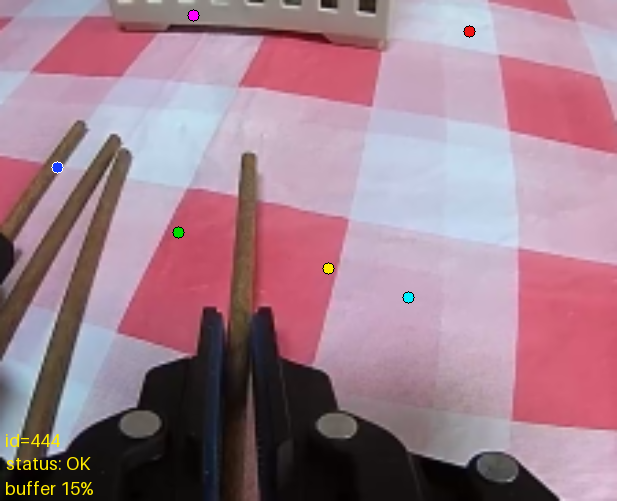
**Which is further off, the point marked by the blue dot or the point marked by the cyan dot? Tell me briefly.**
The point marked by the blue dot.

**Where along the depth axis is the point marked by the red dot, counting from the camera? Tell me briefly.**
9.3 inches.

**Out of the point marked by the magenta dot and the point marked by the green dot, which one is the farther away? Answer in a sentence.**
That's the point marked by the magenta dot.

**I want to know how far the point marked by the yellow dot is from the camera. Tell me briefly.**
Depth: 6.1 inches.

